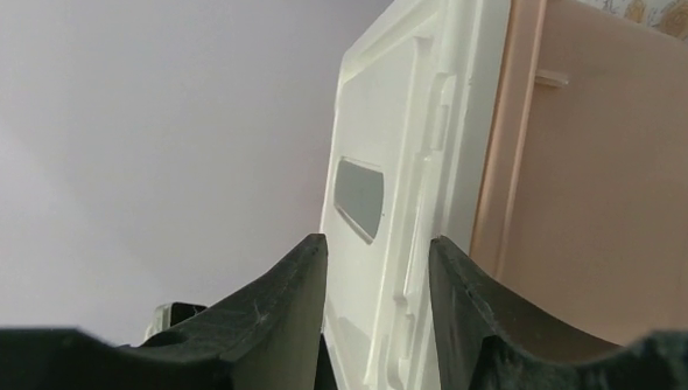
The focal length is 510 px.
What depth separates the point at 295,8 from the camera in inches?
20.32

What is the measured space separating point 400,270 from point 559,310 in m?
0.061

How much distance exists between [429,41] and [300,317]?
0.427ft

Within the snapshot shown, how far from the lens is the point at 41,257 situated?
680 mm

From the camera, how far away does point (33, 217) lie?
0.644 meters

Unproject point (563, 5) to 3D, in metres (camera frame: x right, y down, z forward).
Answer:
(0.078, -0.067, 0.172)

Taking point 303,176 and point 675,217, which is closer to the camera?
point 675,217

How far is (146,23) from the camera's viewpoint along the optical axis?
518 mm

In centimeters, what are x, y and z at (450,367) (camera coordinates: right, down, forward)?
(2.2, 3.6, 10.3)

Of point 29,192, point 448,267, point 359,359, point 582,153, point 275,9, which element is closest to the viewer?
point 448,267

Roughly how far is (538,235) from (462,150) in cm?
4.6

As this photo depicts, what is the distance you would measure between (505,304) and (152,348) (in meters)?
0.059

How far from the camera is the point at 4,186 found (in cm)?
61.6

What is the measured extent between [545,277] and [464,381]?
10.9 cm

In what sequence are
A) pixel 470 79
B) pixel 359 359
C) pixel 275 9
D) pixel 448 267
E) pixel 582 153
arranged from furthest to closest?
pixel 275 9 → pixel 359 359 → pixel 582 153 → pixel 470 79 → pixel 448 267

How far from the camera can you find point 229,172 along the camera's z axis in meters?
0.623

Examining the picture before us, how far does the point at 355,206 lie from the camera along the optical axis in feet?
0.985

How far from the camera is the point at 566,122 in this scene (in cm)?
17.7

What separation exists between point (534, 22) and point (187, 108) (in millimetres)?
477

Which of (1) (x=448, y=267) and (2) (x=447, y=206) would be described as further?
(2) (x=447, y=206)

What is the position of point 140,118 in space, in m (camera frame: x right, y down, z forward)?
(-0.225, -0.085, 0.576)

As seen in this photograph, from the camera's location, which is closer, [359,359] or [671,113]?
[671,113]

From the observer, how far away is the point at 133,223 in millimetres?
658
